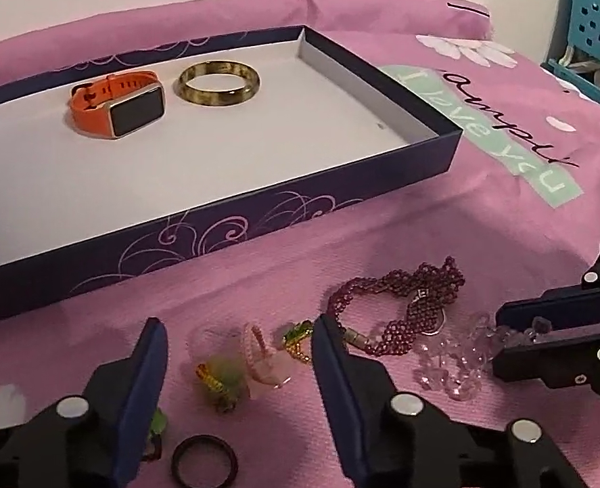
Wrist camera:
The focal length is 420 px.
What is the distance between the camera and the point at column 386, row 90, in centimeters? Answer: 28.1 centimeters
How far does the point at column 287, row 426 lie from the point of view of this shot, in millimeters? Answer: 139 millimeters
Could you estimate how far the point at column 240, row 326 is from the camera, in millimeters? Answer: 166 millimeters
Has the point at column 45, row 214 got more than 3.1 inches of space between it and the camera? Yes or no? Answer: yes
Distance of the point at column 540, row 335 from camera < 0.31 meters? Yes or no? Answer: yes
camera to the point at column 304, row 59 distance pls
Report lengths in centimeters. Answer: 34.8 centimeters
